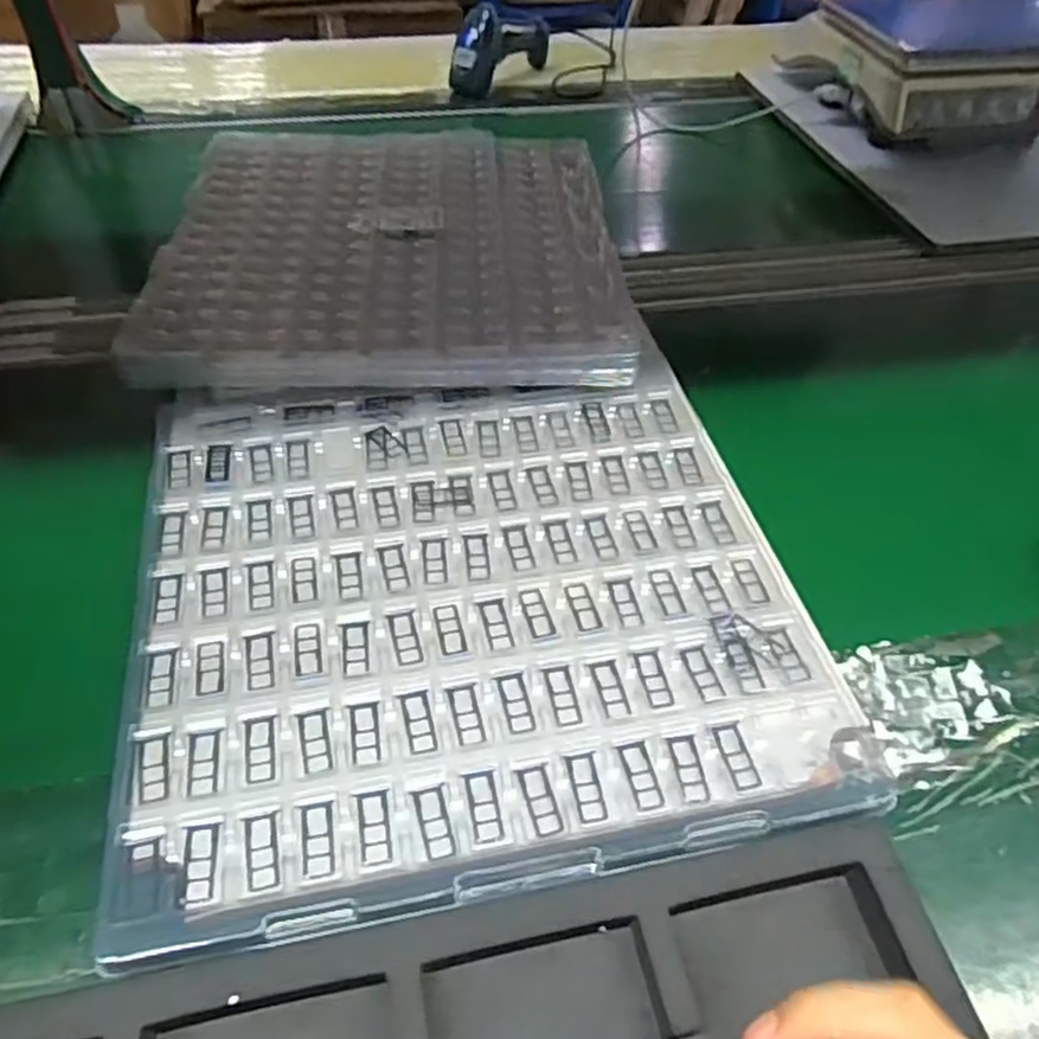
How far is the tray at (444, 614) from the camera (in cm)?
47.8
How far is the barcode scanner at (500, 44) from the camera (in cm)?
107.9
